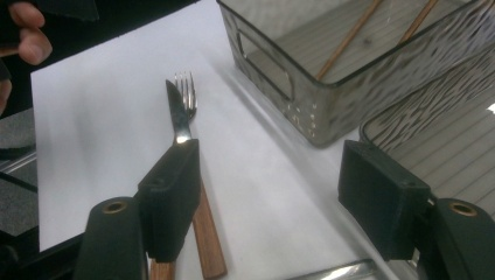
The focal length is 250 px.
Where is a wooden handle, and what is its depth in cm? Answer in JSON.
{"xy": [214, 267], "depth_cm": 16.8}
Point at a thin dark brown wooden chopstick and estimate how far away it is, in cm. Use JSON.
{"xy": [353, 30], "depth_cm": 28.4}
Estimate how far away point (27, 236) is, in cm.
33.8
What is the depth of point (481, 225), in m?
0.06
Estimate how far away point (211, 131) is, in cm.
24.4
